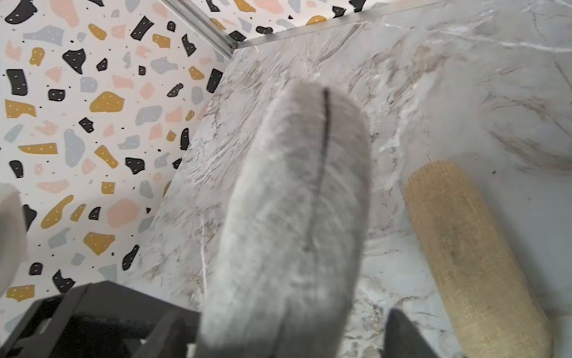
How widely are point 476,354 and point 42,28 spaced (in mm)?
745

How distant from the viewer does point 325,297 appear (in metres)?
0.07

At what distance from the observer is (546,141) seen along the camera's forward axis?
0.30m

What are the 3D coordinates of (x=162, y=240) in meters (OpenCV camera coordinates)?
(-0.219, 0.096, 0.652)

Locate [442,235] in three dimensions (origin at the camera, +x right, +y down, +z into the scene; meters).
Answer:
(0.127, 0.041, 0.300)

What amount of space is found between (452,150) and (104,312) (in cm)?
32.5

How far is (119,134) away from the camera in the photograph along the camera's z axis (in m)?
0.71

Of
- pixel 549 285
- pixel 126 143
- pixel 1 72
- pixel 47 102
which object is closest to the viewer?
pixel 549 285

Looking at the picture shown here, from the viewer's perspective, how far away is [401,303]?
338 millimetres

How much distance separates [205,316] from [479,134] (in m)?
0.34

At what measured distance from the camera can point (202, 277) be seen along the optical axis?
537 mm

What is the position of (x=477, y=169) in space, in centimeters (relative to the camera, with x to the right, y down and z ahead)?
(17.8, -1.0, 33.5)

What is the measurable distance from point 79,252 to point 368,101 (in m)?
0.59

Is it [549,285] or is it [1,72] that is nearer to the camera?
[549,285]

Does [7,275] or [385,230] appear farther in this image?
[385,230]

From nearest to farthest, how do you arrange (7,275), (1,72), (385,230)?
(7,275) → (385,230) → (1,72)

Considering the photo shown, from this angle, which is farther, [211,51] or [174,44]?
[211,51]

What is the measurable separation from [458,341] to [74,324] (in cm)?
27.2

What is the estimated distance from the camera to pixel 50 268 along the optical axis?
2.202ft

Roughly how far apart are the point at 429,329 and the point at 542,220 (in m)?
0.12

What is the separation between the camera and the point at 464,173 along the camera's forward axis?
317mm

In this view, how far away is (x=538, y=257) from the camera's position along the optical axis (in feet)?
0.93

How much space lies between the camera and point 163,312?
0.510ft
